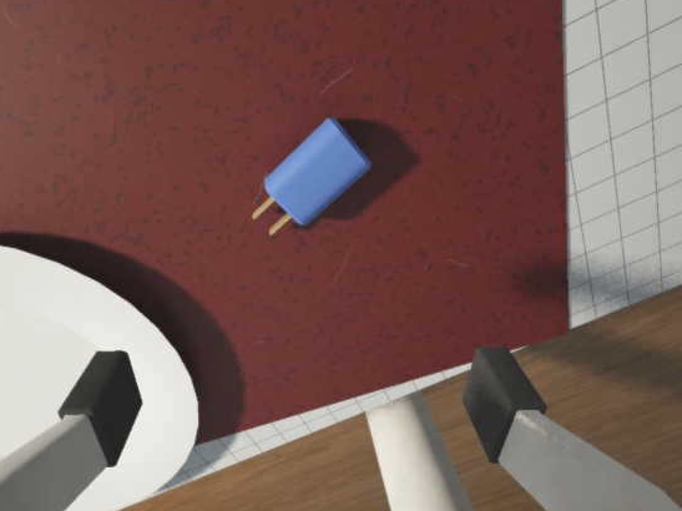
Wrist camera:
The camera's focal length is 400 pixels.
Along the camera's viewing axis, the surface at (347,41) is 19.7cm out.
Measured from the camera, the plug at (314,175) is 20.1cm away.
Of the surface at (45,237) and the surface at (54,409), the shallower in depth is the surface at (45,237).
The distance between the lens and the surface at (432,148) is 22.6cm.
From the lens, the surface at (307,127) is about 21.1cm away.
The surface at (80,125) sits 19.2cm from the camera.
